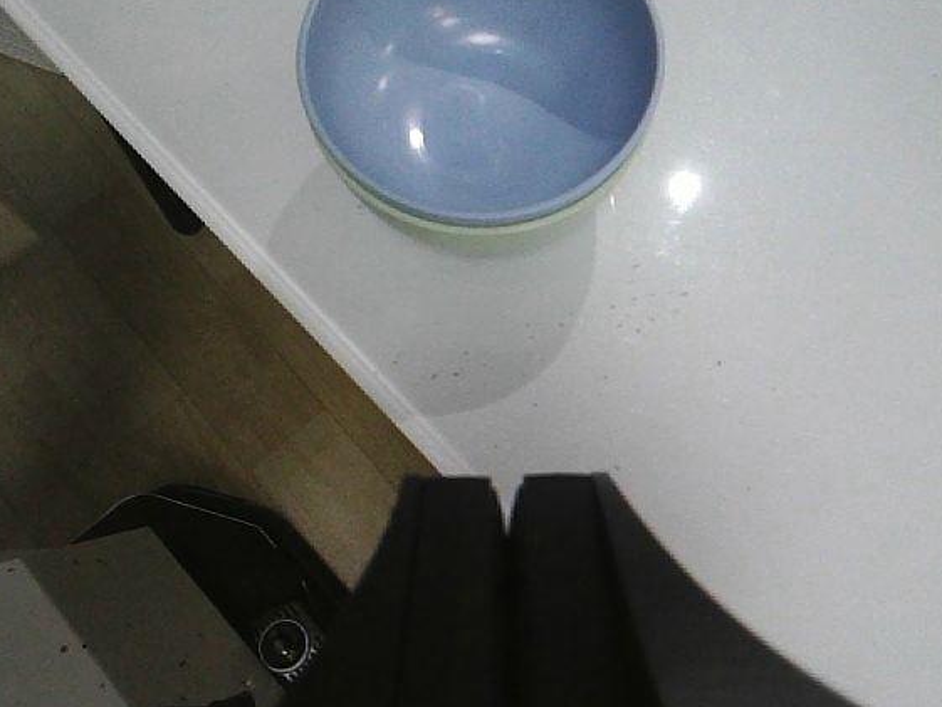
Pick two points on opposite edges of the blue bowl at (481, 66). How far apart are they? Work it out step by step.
True span: about 13.0 cm
Opposite edges: (299, 78), (659, 78)
Apparent span = 659 - 299 = 360 px
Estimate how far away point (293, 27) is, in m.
0.40
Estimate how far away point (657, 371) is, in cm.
33.4
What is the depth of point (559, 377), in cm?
33.2
